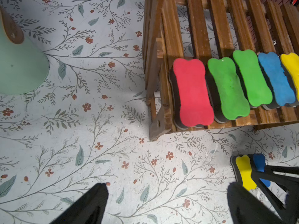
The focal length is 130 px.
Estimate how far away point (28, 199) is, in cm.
21.4
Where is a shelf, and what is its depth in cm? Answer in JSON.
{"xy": [200, 29], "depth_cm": 18.2}
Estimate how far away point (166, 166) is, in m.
0.275
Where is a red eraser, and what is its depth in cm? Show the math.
Location: (193, 92)
Endpoints: (188, 60), (198, 124)
Size in the image = √((198 - 188)² + (124 - 60)²) = 65 px
Real size ≈ 6.5 cm
Distance from the camera = focal length · real size / size in the image = 130 · 6.5 / 65 = 13.0 cm
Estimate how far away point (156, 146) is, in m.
0.280
